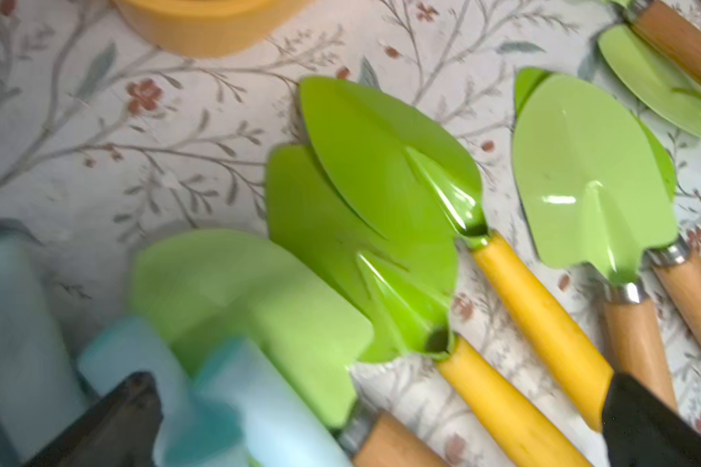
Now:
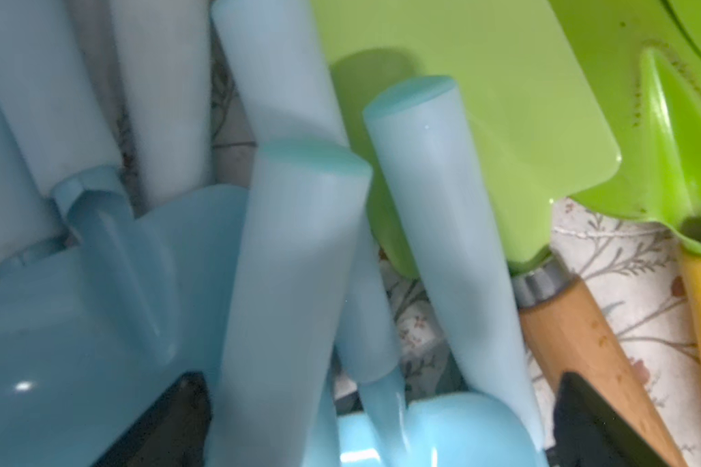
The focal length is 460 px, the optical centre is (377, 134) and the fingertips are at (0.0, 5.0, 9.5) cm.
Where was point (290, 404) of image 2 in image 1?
out of view
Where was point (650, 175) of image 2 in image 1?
[391, 326]
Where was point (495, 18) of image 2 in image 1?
[261, 274]
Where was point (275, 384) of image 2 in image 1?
out of view
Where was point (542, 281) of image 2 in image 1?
[358, 429]
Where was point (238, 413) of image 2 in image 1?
out of view
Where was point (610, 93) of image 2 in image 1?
[347, 286]
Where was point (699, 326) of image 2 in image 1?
[466, 399]
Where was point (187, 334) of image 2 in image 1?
out of view
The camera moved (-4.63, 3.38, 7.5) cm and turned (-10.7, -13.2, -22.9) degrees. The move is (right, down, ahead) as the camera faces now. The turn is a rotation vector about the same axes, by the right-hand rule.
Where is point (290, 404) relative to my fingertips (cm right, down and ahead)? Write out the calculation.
In image 1: out of view, so can't triangulate
Depth by eye: about 8.5 cm
Right of the camera: about -1.6 cm
Down from the camera: about 4.7 cm
Offset = (right, down, depth) - fingertips = (-1.6, 4.7, 8.5) - (0.0, 5.0, 9.5) = (-1.6, -0.3, -1.0) cm
Between the fingers? yes
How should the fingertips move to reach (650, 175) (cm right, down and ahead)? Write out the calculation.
In image 1: (391, 326)
Lens distortion: small
Without the rotation = (391, 326) rotated by (10.7, 13.2, 22.9) degrees = (436, 247)
Disparity in x = 436 - 650 = -214 px
Pixels from centre = 436 - 377 = 59 px
Depth = (focal length * move right - pixels from centre * move ahead) / disparity = (460 * (-4.63) - 59 * 7.5) / (-214) = (-2129.8 - 442.5) / (-214) = -2572.3 / (-214) = 12.0 cm
Right of the camera = (x - centre x) * depth / focal length = (650 - 377) * 12.0 / 460 = 7.1 cm
Down from the camera = (y - centre y) * depth / focal length = (175 - 134) * 12.0 / 460 = 1.1 cm
Offset = (right, down, depth) - fingertips = (7.1, 1.1, 12.0) - (0.0, 5.0, 9.5) = (7.1, -3.9, 2.5) cm
Between the fingers? no
